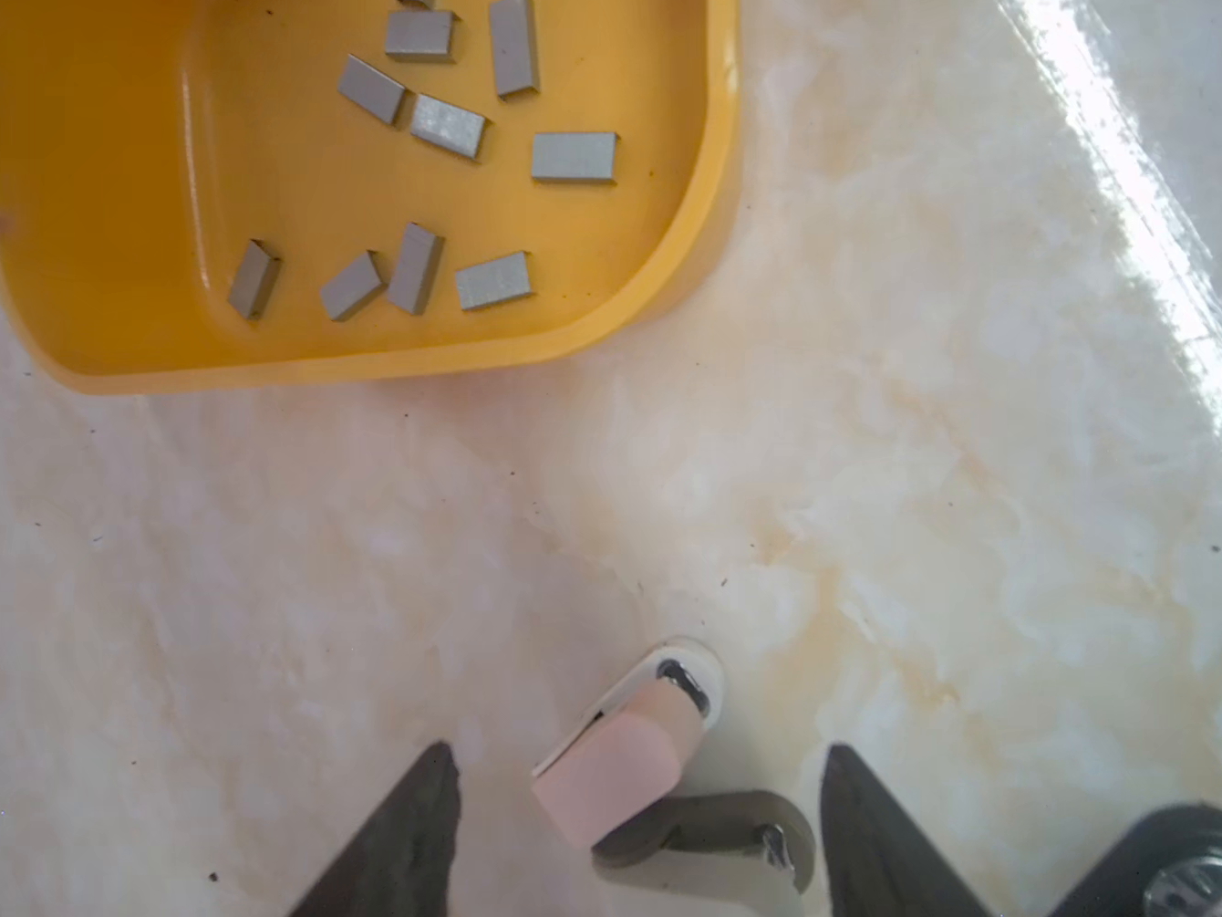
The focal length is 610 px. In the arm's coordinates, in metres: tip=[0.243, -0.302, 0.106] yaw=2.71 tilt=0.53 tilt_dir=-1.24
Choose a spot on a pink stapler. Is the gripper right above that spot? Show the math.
Pink stapler: pixel (615, 773)
Spot straight below the gripper: (751, 580)
Gap right in the image ≈ -0.029 m
Gap up in the image ≈ -0.042 m
Image right, in the arm's axes = (cos(yaw), sin(yaw)) = (cos(2.71), sin(2.71)) = (-0.908, 0.418)
Image up, in the arm's axes = (-sin(yaw), cos(yaw)) = (-0.418, -0.908)
Move = gap right * image right + gap up * image up = -0.029 * (-0.908, 0.418) + (-0.042) * (-0.418, -0.908) = (0.044, 0.026) m
Target = tip + move = (0.243, -0.302) + (0.044, 0.026) = (0.287, -0.276) m
Distance to move = sqrt(0.044^2 + 0.026^2) = 0.051 m
Lined up (within 0.02 m)? 0.051 >= 0.02, so no
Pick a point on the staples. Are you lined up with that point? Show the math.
Staples: pixel (446, 125)
Spot straight below the gripper: (751, 580)
Gap right in the image ≈ -0.099 m
Gap up in the image ≈ 0.135 m
Image right, in the arm's axes = (cos(yaw), sin(yaw)) = (cos(2.71), sin(2.71)) = (-0.908, 0.418)
Image up, in the arm's axes = (-sin(yaw), cos(yaw)) = (-0.418, -0.908)
Move = gap right * image right + gap up * image up = -0.099 * (-0.908, 0.418) + 0.135 * (-0.418, -0.908) = (0.033, -0.164) m
Target = tip + move = (0.243, -0.302) + (0.033, -0.164) = (0.276, -0.466) m
Distance to move = sqrt(0.033^2 + (-0.164)^2) = 0.167 m
Lined up (within 0.02 m)? 0.167 >= 0.02, so no
